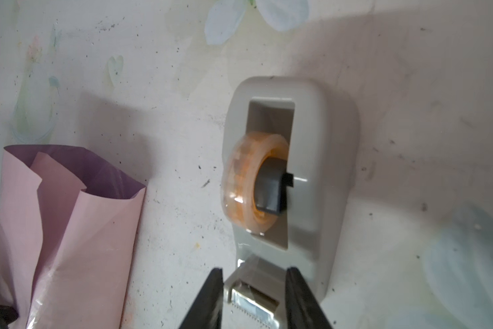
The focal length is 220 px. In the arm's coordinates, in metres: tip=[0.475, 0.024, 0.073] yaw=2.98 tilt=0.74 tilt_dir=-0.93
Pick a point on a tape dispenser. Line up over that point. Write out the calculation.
Tape dispenser: pixel (321, 148)
Going straight down, the gripper lands at: (277, 259)
Error right in the image ≈ 0.027 m
Error up in the image ≈ 0.052 m
Image right, in the arm's axes = (cos(yaw), sin(yaw)) = (cos(2.98), sin(2.98)) = (-0.987, 0.161)
Image up, in the arm's axes = (-sin(yaw), cos(yaw)) = (-0.161, -0.987)
Move = error right × image right + error up × image up = 0.027 × (-0.987, 0.161) + 0.052 × (-0.161, -0.987) = (-0.035, -0.047) m
Goal = tip + move = (0.475, 0.024) + (-0.035, -0.047) = (0.440, -0.023) m
Length of the move = √((-0.035)² + (-0.047)²) = 0.059 m
Lined up before moving (within 0.02 m)? 0.059 ≥ 0.02, so no
